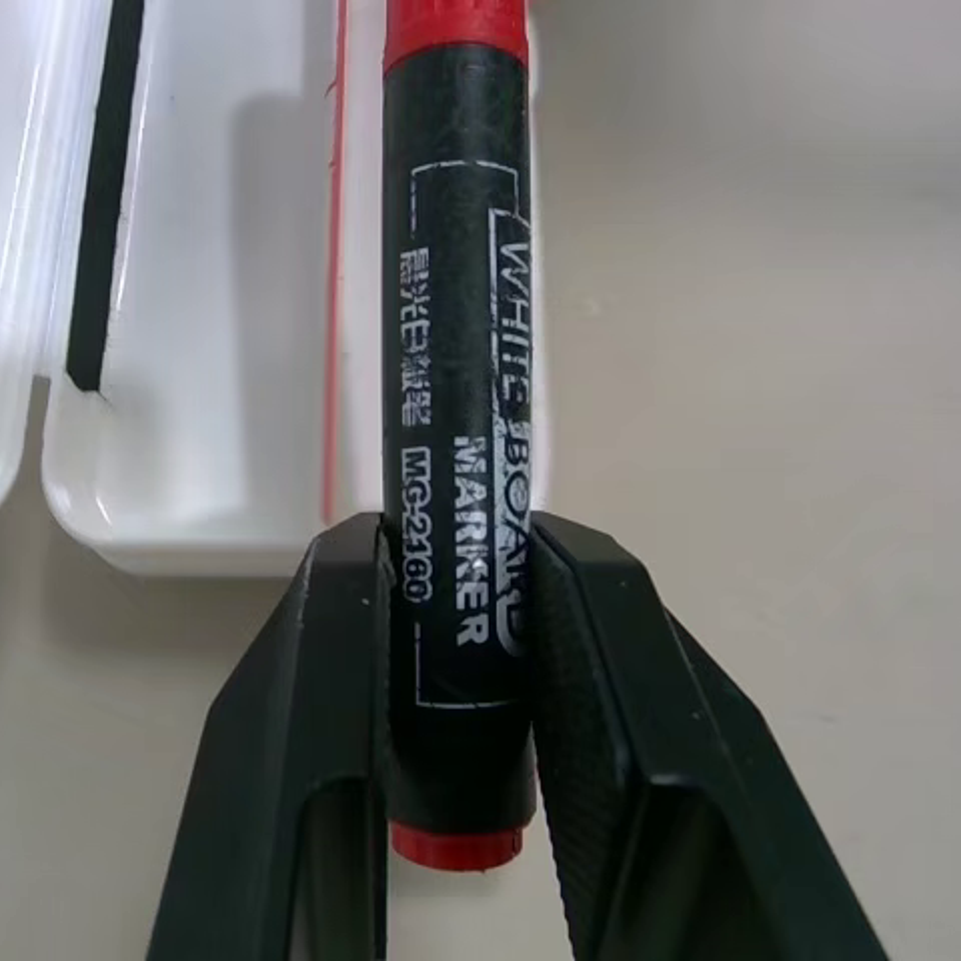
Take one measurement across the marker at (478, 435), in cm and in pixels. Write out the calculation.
True span: about 1.6 cm
Edges: (385, 435), (529, 435)
Span in the image = 529 - 385 = 144 px
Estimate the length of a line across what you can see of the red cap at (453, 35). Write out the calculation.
True span: about 1.7 cm
Edges: (387, 35), (525, 35)
Span in the image = 525 - 387 = 138 px
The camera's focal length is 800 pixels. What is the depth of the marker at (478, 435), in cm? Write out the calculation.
Distance from the camera = focal length * true span / span in the image = 800 * 1.6 / 144 = 8.9 cm
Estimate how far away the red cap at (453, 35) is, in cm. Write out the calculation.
Distance from the camera = focal length * true span / span in the image = 800 * 1.7 / 138 = 9.9 cm
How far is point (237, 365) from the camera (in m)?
0.182
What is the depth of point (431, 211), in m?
0.088
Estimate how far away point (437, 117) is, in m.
0.089
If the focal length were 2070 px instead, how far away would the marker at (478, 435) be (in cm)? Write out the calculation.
Distance from the camera = focal length * true span / span in the image = 2070 * 1.6 / 144 = 23.0 cm
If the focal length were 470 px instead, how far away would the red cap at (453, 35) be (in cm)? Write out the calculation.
Distance from the camera = focal length * true span / span in the image = 470 * 1.7 / 138 = 5.8 cm
